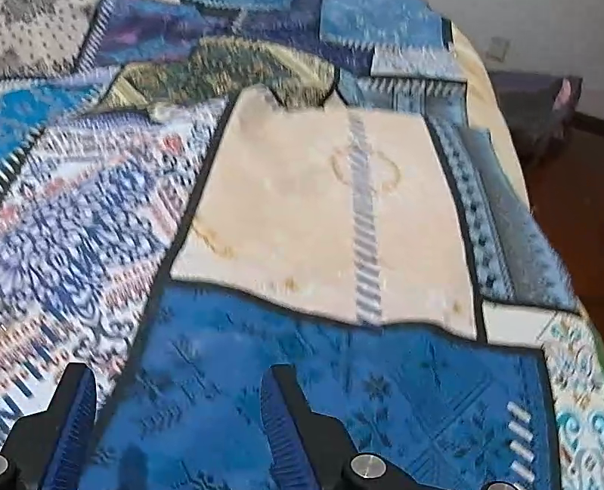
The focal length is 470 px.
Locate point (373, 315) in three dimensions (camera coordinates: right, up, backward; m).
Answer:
(0.037, -0.034, -0.231)

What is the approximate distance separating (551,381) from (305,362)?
137mm

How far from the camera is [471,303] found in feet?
0.811

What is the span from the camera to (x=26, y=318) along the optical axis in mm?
190

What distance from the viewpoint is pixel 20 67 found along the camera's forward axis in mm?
519

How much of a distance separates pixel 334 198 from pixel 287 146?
0.188 ft

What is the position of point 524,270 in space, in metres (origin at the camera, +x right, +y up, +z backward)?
(0.146, -0.014, -0.277)

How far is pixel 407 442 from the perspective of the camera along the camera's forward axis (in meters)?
0.180

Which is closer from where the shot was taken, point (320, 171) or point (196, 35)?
point (320, 171)

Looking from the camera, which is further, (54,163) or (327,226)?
(54,163)

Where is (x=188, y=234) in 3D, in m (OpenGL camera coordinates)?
(-0.061, 0.006, -0.247)

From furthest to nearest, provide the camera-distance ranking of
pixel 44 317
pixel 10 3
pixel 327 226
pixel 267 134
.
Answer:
pixel 10 3, pixel 267 134, pixel 327 226, pixel 44 317

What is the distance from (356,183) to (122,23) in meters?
0.485

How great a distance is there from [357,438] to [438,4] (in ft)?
5.217

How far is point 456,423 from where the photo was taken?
0.193 m

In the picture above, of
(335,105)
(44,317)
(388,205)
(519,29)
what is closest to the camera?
(44,317)

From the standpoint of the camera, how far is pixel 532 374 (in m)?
0.219

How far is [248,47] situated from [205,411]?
44.1cm

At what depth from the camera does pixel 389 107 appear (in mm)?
531

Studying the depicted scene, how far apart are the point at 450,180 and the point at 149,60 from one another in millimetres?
349

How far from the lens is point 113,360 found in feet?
0.600

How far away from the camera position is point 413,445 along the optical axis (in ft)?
0.592

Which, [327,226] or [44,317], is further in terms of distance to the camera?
[327,226]
